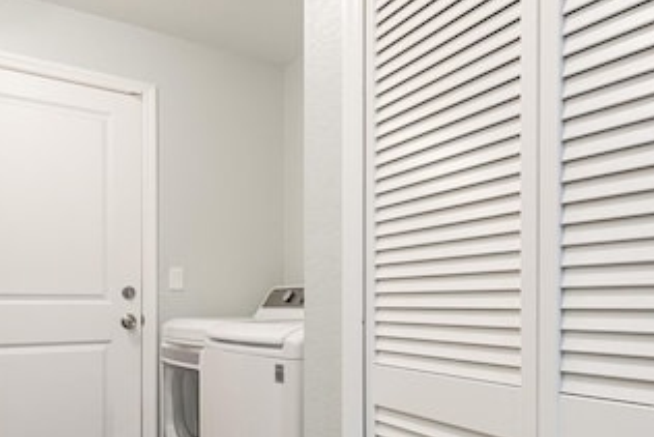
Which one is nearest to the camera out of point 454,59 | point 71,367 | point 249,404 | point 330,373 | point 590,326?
point 590,326

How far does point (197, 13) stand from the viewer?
2.73 metres

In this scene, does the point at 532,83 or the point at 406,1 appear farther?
the point at 406,1

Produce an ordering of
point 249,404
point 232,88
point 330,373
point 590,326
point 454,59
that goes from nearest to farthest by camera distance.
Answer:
point 590,326
point 454,59
point 330,373
point 249,404
point 232,88

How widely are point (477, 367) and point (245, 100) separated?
8.24 feet

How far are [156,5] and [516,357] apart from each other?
2.39 meters

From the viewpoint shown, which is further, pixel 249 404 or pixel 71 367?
pixel 71 367

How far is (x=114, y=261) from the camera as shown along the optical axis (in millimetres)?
2634

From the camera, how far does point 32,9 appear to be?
2.63 m

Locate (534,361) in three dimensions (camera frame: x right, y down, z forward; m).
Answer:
(0.29, 0.20, 0.75)

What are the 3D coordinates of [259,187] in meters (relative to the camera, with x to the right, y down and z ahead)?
(-0.35, -0.14, 3.13)

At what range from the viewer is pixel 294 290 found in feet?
8.71

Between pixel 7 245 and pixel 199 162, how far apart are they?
95 cm

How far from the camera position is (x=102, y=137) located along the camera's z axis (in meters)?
2.70

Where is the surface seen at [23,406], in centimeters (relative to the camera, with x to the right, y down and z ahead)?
(-127, 80, 235)

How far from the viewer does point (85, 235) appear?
258 centimetres

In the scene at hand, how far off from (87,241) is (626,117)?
2.38 meters

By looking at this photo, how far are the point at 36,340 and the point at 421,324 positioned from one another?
79.7 inches

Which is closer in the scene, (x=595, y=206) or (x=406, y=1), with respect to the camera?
(x=595, y=206)

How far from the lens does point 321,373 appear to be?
1242mm

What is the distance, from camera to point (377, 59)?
1.16 m

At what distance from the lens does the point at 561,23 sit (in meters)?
0.78

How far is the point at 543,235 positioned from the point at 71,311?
2.27m
